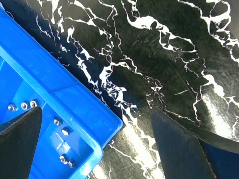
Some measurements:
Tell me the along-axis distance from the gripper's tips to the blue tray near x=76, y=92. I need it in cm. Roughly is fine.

7 cm

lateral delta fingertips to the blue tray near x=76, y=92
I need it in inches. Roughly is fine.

Left: 1 in

